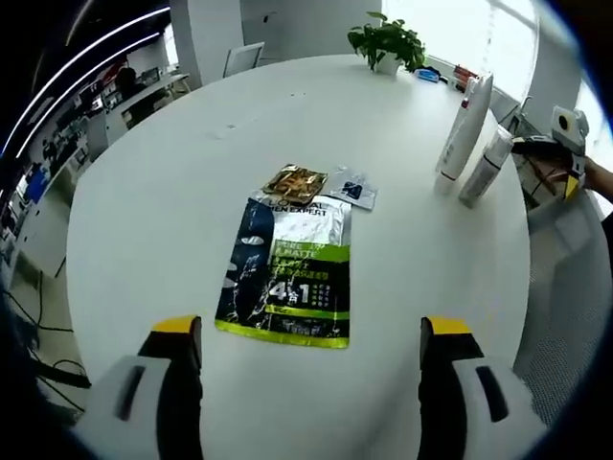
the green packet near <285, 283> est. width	11 cm
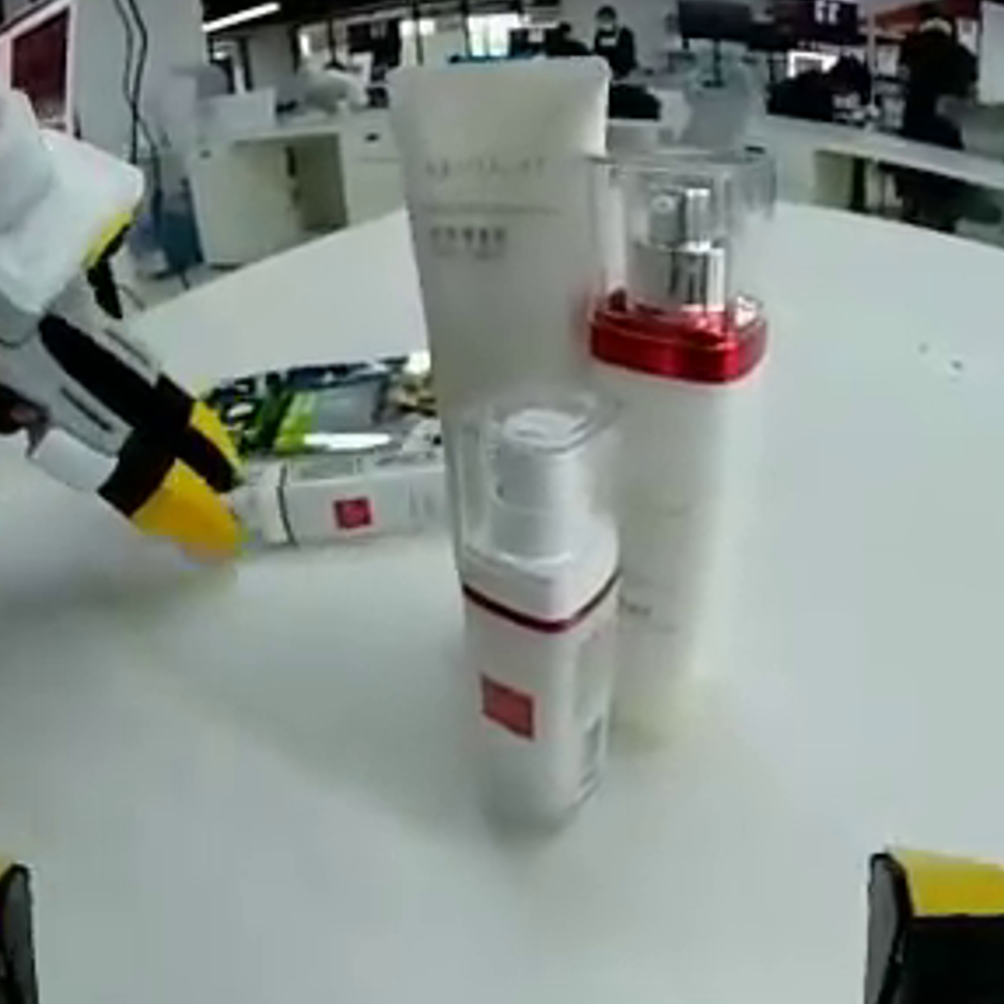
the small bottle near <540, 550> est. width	3 cm
